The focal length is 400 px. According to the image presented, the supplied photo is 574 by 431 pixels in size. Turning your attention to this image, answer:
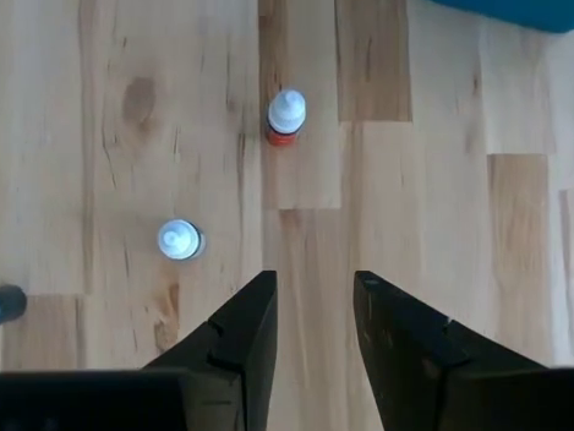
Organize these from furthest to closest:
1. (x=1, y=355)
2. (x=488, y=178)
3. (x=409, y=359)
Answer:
(x=488, y=178), (x=1, y=355), (x=409, y=359)

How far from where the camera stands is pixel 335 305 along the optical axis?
0.22 metres

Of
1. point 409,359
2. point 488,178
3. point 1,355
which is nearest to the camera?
point 409,359

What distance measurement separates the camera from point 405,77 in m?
0.23

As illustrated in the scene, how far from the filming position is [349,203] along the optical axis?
223 mm

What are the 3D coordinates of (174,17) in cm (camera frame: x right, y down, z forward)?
(-6.3, -11.0, 22.0)

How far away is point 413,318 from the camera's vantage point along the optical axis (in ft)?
0.25

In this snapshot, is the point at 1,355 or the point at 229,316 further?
the point at 1,355

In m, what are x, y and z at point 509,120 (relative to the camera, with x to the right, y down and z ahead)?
(0.132, -0.056, 0.236)

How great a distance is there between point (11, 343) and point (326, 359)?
0.16 metres

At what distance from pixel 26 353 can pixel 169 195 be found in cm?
10.8

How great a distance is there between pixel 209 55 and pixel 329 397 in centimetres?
19.8

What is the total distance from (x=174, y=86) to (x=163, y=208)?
6.8 centimetres

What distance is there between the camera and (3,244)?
202 millimetres

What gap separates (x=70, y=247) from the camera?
8.09 inches

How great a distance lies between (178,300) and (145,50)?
137mm

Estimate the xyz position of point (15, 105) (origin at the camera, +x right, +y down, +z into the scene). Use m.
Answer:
(-0.144, -0.058, 0.208)

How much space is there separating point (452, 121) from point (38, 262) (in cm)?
24.0

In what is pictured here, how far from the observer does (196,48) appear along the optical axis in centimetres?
22.0

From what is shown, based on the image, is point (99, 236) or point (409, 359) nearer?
point (409, 359)

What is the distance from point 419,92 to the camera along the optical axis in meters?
0.23

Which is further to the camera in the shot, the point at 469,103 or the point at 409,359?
the point at 469,103

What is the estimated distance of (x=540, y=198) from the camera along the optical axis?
0.769 feet
